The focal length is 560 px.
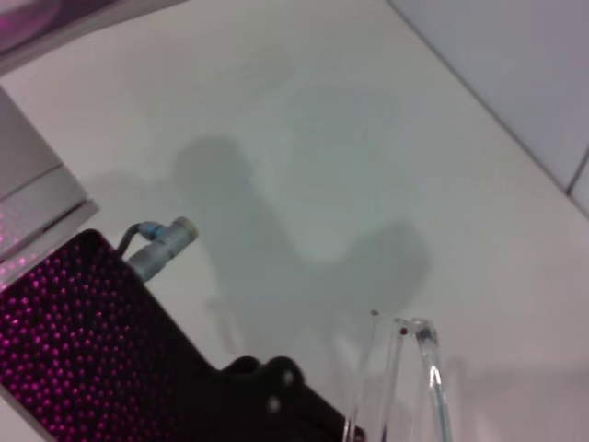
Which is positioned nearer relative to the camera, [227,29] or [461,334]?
[461,334]

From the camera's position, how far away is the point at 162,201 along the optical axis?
487mm

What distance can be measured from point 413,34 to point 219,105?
22.1 centimetres

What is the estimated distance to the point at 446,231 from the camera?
1.497 feet

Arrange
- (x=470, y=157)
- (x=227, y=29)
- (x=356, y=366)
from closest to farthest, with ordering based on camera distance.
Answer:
(x=356, y=366) → (x=470, y=157) → (x=227, y=29)

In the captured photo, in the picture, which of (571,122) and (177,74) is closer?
(571,122)

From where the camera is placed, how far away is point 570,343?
0.399 meters

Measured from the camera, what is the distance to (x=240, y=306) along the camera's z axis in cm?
42.6

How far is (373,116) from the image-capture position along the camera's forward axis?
0.533 meters

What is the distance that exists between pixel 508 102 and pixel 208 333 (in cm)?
32.6

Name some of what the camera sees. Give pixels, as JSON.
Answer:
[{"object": "glasses", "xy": [409, 378]}]

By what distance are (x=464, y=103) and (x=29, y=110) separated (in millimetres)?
426

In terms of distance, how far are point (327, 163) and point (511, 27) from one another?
0.187 meters

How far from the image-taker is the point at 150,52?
0.601 m

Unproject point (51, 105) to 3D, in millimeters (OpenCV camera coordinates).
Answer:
(-248, -117, 562)

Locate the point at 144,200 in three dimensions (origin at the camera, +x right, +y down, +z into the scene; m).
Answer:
(-0.136, -0.019, 0.488)

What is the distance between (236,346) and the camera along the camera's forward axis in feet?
1.338

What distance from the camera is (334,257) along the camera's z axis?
447mm
